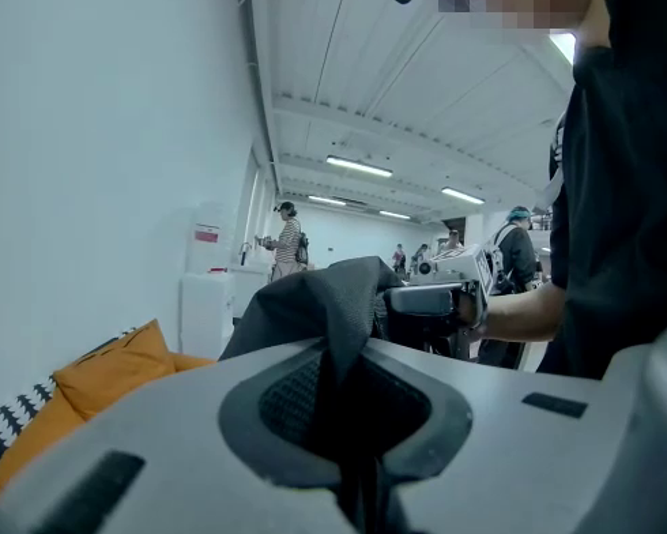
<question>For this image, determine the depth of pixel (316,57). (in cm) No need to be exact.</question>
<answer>127cm</answer>
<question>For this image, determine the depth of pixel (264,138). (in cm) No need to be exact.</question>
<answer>267cm</answer>
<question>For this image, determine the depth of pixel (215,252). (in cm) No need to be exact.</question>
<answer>114cm</answer>
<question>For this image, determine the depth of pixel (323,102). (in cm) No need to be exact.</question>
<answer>193cm</answer>
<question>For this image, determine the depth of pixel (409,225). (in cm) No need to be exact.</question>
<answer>480cm</answer>
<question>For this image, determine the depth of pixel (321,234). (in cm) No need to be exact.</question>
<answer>451cm</answer>
